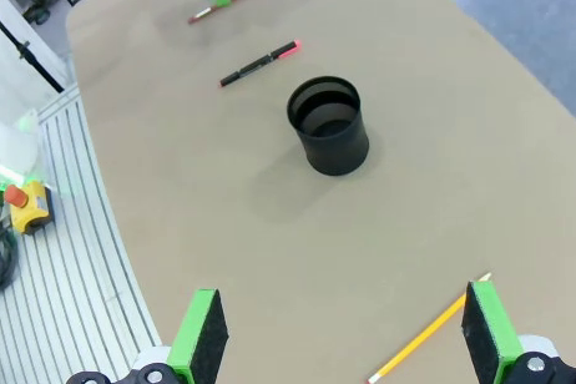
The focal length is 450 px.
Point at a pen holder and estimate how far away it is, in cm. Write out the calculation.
Pixel: (324, 107)
Edge pixels: (317, 77), (338, 175)
Size in the image = sqrt((338 - 317)^2 + (175 - 77)^2) = 100 px
True size: about 12.1 cm
Distance from the camera = focal length * true size / size in the image = 450 * 12.1 / 100 = 54.5 cm
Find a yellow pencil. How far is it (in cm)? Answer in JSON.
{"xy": [432, 326], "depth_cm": 46.5}
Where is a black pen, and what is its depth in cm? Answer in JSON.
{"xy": [291, 48], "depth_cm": 66.0}
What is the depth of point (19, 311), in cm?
69.2
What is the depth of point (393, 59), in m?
0.629
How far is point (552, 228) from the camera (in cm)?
49.1
